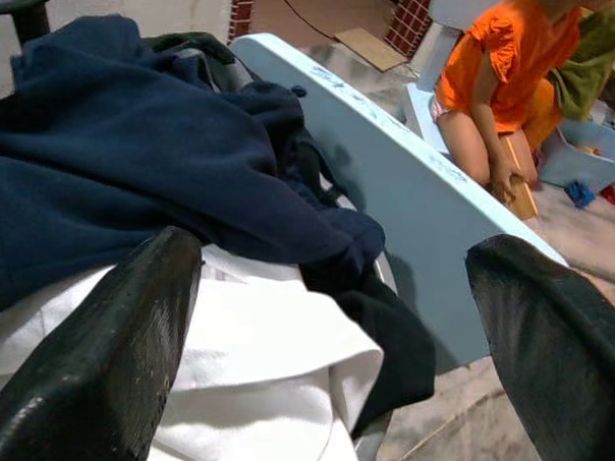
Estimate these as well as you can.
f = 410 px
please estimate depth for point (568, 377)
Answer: about 6.7 cm
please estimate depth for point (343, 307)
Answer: about 23.0 cm
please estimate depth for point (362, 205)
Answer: about 35.5 cm
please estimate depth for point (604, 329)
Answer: about 6.2 cm
